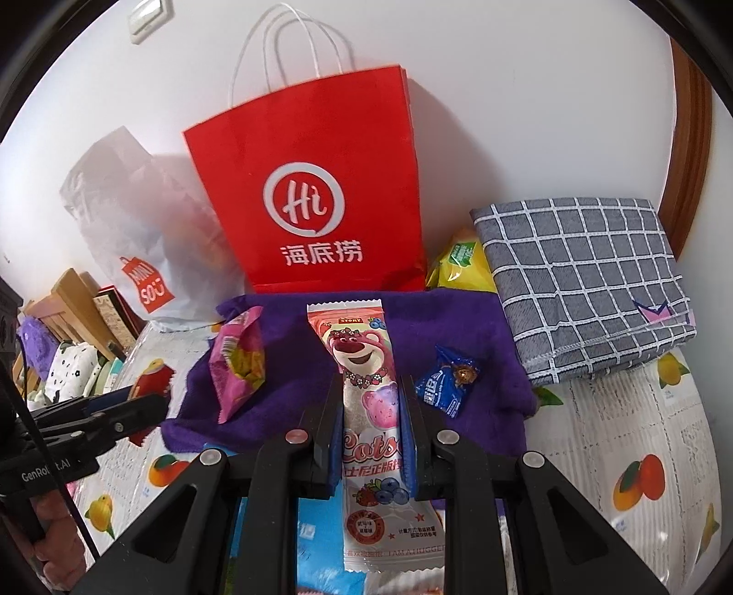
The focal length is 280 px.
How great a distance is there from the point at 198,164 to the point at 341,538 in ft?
1.156

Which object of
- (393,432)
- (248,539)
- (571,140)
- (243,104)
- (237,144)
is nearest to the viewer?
(248,539)

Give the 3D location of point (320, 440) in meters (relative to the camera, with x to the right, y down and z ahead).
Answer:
(-0.015, 0.038, 0.077)

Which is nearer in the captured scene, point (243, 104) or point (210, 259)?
point (243, 104)

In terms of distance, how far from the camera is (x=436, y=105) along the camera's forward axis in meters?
0.264

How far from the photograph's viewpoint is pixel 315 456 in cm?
7.3

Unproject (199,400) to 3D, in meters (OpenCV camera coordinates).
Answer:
(-0.191, 0.098, 0.260)

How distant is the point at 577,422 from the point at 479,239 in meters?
0.237

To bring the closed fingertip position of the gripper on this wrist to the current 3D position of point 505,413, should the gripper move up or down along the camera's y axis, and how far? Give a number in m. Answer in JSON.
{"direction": "down", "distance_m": 0.047}

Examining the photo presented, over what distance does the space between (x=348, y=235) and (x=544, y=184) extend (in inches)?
11.12

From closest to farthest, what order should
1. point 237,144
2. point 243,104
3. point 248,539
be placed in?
point 248,539
point 243,104
point 237,144

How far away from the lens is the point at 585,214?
285mm

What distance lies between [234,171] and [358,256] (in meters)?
0.162

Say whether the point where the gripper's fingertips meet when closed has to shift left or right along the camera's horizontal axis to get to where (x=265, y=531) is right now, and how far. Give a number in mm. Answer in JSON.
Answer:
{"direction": "left", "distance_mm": 23}

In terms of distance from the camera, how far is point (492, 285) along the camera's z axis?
11.76 inches

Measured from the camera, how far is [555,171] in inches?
11.54

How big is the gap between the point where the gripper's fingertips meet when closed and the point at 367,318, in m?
0.035

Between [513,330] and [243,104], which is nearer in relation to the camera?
[243,104]

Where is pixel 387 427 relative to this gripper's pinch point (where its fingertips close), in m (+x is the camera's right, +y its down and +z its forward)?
(0.005, 0.006, -0.030)

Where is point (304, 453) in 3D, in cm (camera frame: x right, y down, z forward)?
(-2.0, 4.2, 7.4)

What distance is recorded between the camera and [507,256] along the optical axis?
0.290 meters

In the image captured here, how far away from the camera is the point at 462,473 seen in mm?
62

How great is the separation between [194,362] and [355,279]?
0.833 ft

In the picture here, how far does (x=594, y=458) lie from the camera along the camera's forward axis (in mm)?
173

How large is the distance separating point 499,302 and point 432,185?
17.7cm

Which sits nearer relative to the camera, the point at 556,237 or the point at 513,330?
the point at 513,330

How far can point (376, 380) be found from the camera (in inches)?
4.33
